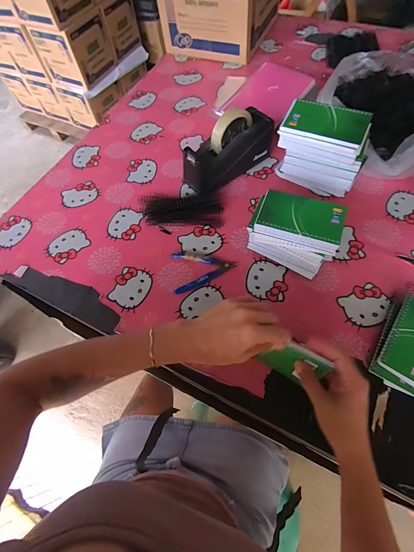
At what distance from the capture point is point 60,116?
215.3 centimetres

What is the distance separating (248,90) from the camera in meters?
0.750

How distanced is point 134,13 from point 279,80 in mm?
1956

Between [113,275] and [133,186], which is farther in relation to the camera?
[133,186]

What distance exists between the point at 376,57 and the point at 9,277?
0.974 m

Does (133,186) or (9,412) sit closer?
(9,412)

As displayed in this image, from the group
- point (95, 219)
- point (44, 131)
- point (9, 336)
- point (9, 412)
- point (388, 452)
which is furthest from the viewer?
point (44, 131)

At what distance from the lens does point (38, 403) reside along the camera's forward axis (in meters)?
0.314

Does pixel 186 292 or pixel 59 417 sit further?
pixel 59 417

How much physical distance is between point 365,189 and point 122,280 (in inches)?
21.12

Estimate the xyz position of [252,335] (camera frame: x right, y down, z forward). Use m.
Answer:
(0.055, 0.071, 0.328)

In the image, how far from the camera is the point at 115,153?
0.706 meters

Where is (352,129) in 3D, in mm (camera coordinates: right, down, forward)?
(243, -244, 457)

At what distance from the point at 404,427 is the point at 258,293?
10.99 inches

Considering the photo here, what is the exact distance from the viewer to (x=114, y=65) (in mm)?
1894

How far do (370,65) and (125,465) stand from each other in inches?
40.96

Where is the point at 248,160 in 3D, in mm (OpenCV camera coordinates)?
(92, -257, 612)

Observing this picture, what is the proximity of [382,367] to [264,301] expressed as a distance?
200 millimetres

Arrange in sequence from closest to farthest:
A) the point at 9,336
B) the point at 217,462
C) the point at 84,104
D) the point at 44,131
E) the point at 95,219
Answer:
the point at 217,462 → the point at 95,219 → the point at 9,336 → the point at 84,104 → the point at 44,131

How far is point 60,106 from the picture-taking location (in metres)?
2.068

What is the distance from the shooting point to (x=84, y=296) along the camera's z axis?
0.513 meters

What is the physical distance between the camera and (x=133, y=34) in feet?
6.546

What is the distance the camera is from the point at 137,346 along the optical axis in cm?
35.9
